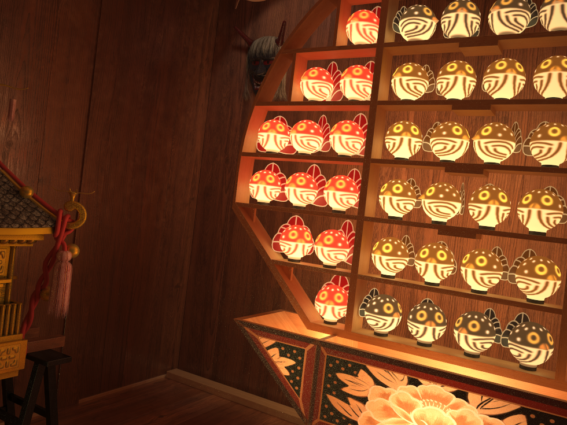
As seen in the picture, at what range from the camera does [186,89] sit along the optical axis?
3035mm

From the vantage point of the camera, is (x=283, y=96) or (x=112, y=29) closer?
(x=112, y=29)

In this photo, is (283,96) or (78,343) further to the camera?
(283,96)

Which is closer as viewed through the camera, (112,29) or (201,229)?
(112,29)

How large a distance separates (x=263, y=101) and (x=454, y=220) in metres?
1.03

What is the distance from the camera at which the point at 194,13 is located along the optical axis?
9.92 feet

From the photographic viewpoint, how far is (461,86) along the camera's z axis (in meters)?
1.75

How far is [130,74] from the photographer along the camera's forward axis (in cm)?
269

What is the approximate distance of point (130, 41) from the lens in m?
2.67

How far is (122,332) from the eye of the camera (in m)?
2.82

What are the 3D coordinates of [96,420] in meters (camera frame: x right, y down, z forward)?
(-0.87, 0.97, 2.44)

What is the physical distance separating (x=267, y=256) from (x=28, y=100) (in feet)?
4.02

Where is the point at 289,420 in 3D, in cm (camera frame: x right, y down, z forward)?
(3, 106, 262)

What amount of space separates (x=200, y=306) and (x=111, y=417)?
83cm

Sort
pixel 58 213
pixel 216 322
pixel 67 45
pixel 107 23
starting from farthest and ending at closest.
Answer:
1. pixel 216 322
2. pixel 107 23
3. pixel 67 45
4. pixel 58 213

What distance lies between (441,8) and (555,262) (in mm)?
1306

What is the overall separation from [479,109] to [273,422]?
5.96ft

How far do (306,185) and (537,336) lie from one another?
1000 millimetres

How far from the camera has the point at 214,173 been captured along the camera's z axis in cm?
314

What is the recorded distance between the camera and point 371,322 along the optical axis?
6.16 feet

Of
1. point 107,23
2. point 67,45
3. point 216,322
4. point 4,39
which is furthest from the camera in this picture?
point 216,322

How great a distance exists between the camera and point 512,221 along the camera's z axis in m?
2.21

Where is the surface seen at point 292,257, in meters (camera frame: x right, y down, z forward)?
(0.04, 0.19, 2.11)
